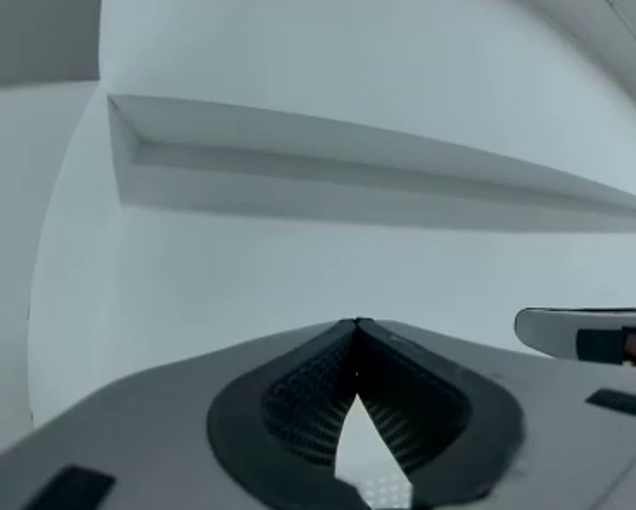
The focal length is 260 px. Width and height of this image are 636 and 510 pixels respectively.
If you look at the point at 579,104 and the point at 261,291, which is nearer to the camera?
the point at 261,291

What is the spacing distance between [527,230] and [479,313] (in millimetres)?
349

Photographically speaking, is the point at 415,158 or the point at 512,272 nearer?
the point at 415,158

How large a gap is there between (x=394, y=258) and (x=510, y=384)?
53.0 cm

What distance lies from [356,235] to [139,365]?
0.49m

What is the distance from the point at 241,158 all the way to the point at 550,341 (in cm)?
57.1

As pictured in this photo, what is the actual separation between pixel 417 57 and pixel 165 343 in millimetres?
831

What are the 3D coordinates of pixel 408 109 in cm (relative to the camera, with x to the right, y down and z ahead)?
(18.3, -29.3, 45.5)

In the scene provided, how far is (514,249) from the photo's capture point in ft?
2.13

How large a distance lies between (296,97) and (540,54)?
128.7 cm

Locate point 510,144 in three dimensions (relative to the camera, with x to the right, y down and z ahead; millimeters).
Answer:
(489, -263, 513)

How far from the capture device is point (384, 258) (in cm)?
56.2

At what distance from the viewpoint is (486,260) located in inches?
24.41

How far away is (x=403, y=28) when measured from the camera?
50.9 centimetres

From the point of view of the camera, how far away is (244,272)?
0.50 metres

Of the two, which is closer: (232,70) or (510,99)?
(232,70)

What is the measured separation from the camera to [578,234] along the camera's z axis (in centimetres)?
74.3

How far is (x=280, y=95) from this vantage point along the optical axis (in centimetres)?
40.1

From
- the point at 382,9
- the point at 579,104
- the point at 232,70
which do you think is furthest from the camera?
the point at 579,104

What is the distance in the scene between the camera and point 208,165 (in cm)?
51.2

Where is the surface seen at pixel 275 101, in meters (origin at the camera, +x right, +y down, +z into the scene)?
(-0.080, -0.260, 0.398)

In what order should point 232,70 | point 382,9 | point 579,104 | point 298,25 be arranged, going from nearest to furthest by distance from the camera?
point 232,70 → point 298,25 → point 382,9 → point 579,104

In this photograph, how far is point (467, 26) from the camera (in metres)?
0.60
